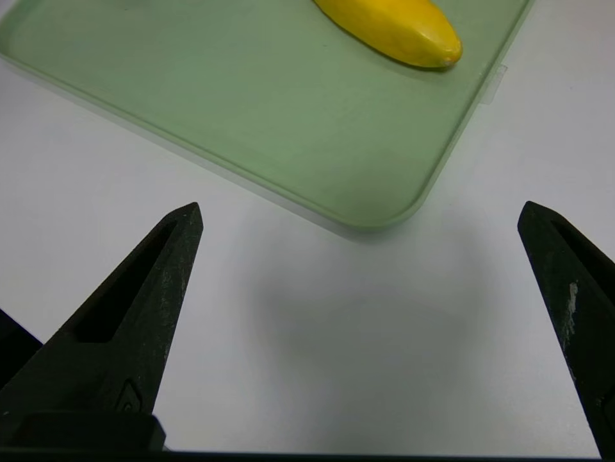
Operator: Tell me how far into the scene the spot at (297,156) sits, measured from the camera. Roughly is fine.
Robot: 26 cm
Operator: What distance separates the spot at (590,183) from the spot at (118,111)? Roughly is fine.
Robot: 30 cm
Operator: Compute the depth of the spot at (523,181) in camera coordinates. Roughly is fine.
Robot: 22 cm
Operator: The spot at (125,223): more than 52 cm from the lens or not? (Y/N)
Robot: N
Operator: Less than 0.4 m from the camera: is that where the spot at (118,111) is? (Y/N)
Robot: Y
